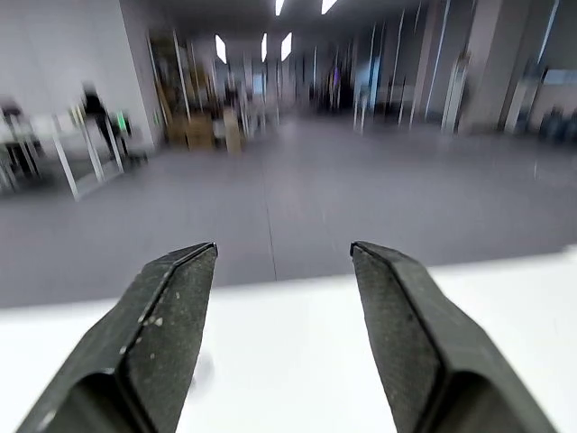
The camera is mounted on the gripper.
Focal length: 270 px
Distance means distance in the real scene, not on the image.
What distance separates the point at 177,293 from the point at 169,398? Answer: 1.0 inches
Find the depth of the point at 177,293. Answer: 2.8 inches
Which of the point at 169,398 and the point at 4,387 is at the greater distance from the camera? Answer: the point at 4,387
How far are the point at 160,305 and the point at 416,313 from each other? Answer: 2.2 inches
